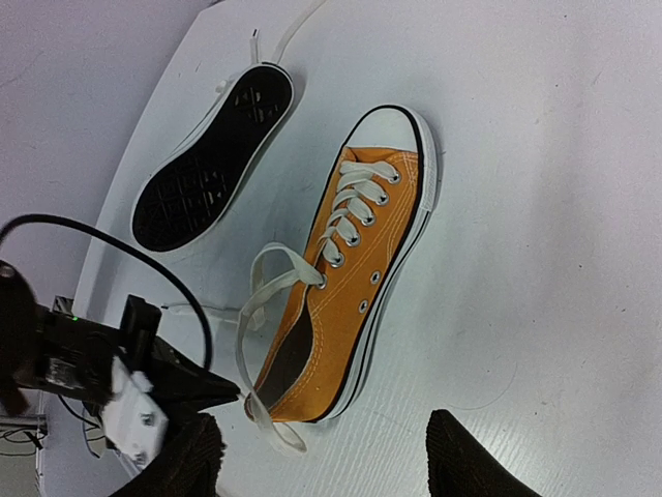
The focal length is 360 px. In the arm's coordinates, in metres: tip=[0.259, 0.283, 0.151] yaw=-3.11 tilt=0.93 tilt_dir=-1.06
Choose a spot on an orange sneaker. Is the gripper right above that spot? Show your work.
Orange sneaker: pixel (362, 260)
Where the gripper would land: (447, 388)
Offset right in the picture ≈ -0.035 m
Offset up in the picture ≈ 0.082 m
Picture right, in the arm's axes = (cos(yaw), sin(yaw)) = (cos(-3.11), sin(-3.11)) = (-1.000, -0.032)
Picture up, in the arm's axes = (-sin(yaw), cos(yaw)) = (0.032, -1.000)
Move = offset right * picture right + offset up * picture up = -0.035 * (-1.000, -0.032) + 0.082 * (0.032, -1.000) = (0.038, -0.081) m
Goal = tip + move = (0.259, 0.283) + (0.038, -0.081) = (0.297, 0.202) m
Length of the move = sqrt(0.038^2 + (-0.081)^2) = 0.089 m
Lined up (within 0.02 m)? 0.089 >= 0.02, so no
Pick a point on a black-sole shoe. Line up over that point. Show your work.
Black-sole shoe: pixel (212, 171)
Where the gripper would land: (447, 388)
Offset right in the picture ≈ -0.204 m
Offset up in the picture ≈ 0.208 m
Picture right, in the arm's axes = (cos(yaw), sin(yaw)) = (cos(-3.11), sin(-3.11)) = (-1.000, -0.032)
Picture up, in the arm's axes = (-sin(yaw), cos(yaw)) = (0.032, -1.000)
Move = offset right * picture right + offset up * picture up = -0.204 * (-1.000, -0.032) + 0.208 * (0.032, -1.000) = (0.211, -0.201) m
Goal = tip + move = (0.259, 0.283) + (0.211, -0.201) = (0.470, 0.082) m
Length of the move = sqrt(0.211^2 + (-0.201)^2) = 0.291 m
Lined up already (within 0.02 m)? 0.291 >= 0.02, so no
